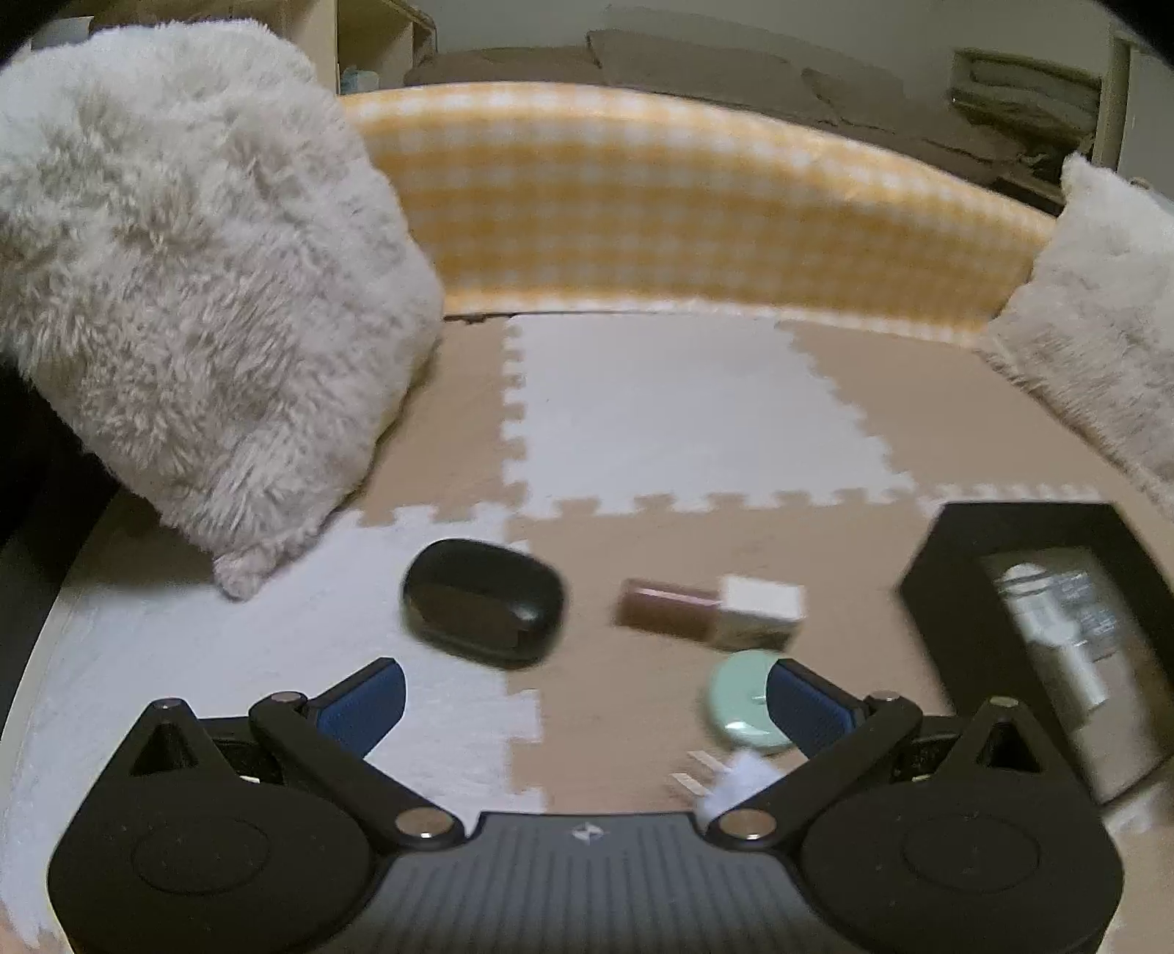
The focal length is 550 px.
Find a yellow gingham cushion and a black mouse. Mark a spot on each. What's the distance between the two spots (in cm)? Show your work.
Yellow gingham cushion: pixel (544, 197), depth ~ 43.0 cm
Black mouse: pixel (478, 597), depth ~ 23.9 cm
Difference across the image ~ 33.5 cm
Depth difference = 43.0 - 23.9 = 19.1 cm
Distance = sqrt(difference across the image**2 + depth difference**2) = sqrt(33.5**2 + 19.1**2) = 38.6 cm
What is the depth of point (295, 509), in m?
0.273
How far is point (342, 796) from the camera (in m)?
0.064
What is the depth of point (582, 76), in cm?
112.0
